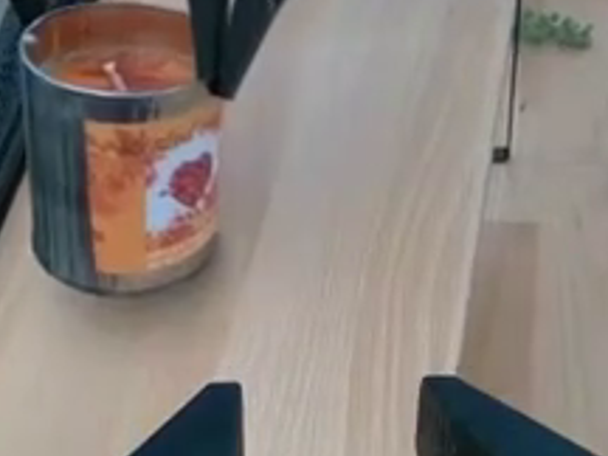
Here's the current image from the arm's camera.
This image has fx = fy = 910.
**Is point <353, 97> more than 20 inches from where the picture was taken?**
No

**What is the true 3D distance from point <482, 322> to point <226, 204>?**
Just about 187 millimetres.

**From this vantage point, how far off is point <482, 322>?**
518 millimetres, roughly.

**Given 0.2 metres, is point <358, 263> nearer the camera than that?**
No

